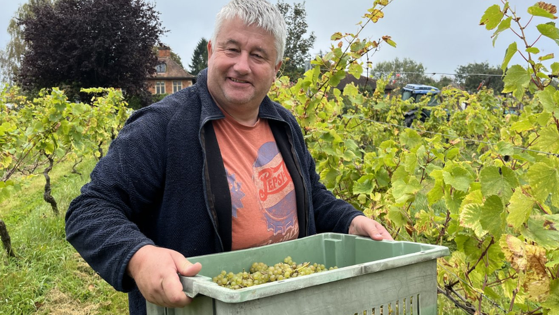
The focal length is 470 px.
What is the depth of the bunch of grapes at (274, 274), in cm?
120.2
